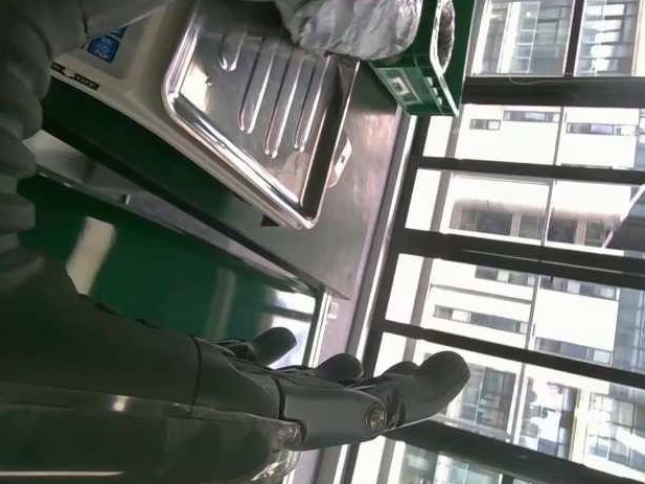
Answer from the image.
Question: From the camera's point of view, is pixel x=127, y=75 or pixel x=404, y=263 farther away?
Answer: Pixel x=404, y=263 is deeper.

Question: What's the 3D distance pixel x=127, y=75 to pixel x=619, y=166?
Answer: Estimated: 3.46 m.

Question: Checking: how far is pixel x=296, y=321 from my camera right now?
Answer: The camera is 0.79 m from pixel x=296, y=321.

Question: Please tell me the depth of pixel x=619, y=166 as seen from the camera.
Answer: The camera is 2.96 m from pixel x=619, y=166.

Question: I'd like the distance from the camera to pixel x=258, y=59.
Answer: Close to 0.38 m.

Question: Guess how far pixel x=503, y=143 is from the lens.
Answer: Roughly 3.39 m.

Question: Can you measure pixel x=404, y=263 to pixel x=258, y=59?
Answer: Looks like 3.14 m.

